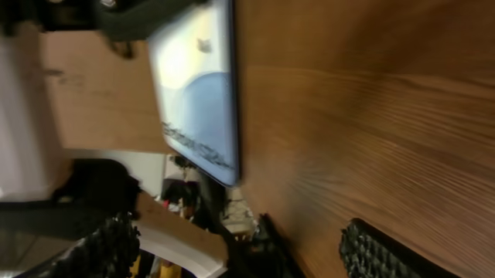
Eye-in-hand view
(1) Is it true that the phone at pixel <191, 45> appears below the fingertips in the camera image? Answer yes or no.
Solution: no
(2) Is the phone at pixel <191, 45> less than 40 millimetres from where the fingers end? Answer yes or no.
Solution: no
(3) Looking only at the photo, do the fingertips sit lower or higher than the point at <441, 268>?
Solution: higher
